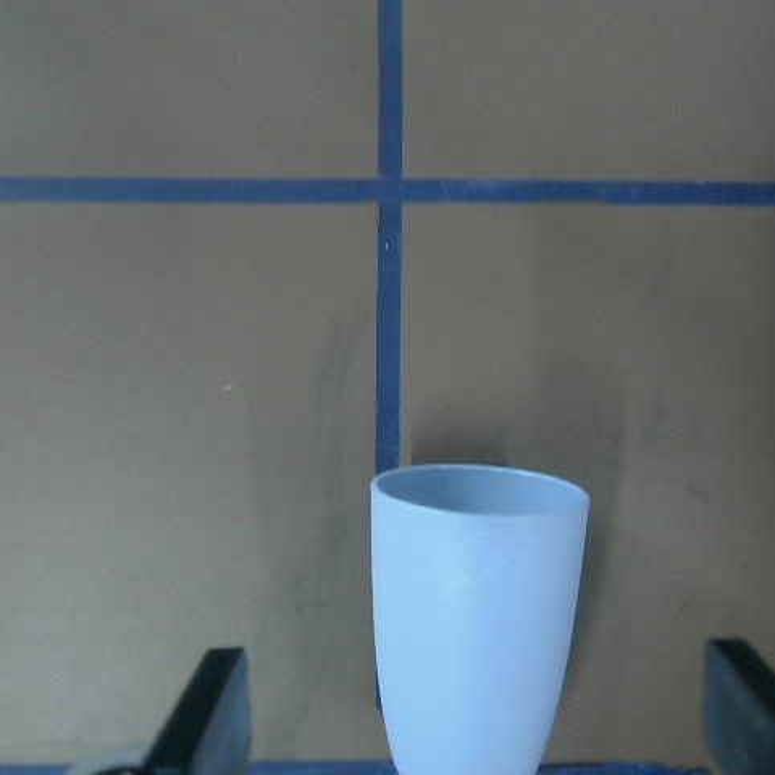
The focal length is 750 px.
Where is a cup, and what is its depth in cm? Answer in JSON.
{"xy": [477, 638], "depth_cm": 24.3}
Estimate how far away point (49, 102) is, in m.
0.299
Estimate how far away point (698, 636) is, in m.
0.308
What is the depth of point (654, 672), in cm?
30.8
